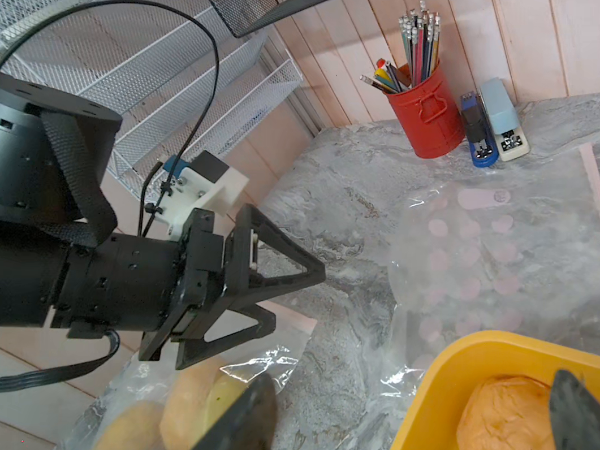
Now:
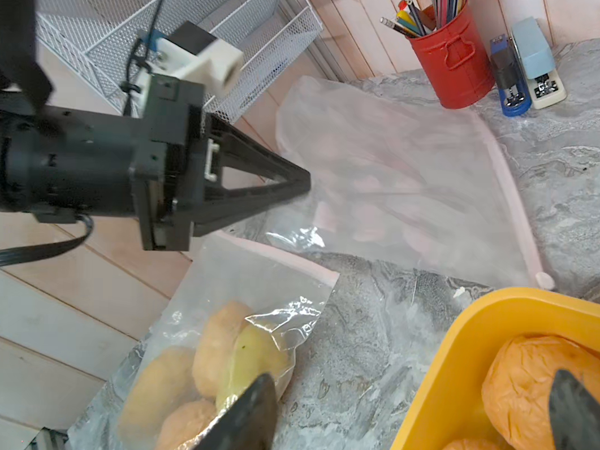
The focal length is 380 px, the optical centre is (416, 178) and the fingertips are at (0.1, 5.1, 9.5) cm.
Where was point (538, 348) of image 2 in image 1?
[508, 388]
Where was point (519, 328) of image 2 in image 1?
[491, 370]
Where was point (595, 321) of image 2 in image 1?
[559, 362]
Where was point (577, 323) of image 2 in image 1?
[543, 364]
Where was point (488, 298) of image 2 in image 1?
[463, 341]
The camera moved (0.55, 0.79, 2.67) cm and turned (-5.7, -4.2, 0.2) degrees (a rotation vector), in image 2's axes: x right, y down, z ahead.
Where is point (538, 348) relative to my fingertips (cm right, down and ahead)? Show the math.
Match in image 1: (508, 388)
Lens distortion: small
Corrected for the turn = (508, 388) rotated by (5.7, 4.2, -0.2) degrees = (534, 344)
Shift in x = 534 - 538 = -4 px, too small to triangulate
Depth by eye: about 24.2 cm
Right of the camera: about 7.8 cm
Down from the camera: about 10.1 cm
Offset = (right, down, depth) - fingertips = (7.8, 10.1, 24.2) - (0.1, 5.1, 9.5) = (7.7, 5.0, 14.7) cm
Between the fingers? no
